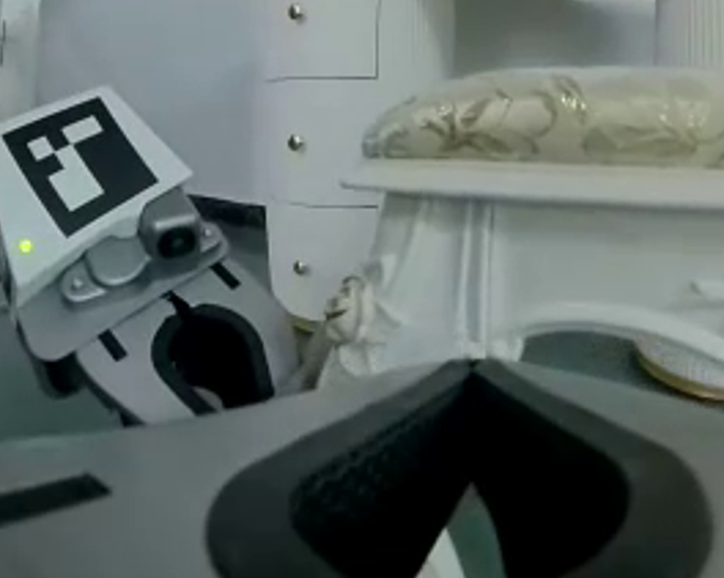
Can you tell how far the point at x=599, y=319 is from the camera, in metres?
0.124 m
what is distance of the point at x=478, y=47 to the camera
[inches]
36.1 in
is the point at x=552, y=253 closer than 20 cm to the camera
yes
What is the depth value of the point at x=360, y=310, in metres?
0.154 m
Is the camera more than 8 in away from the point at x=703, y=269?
no
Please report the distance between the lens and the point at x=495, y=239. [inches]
5.3 in
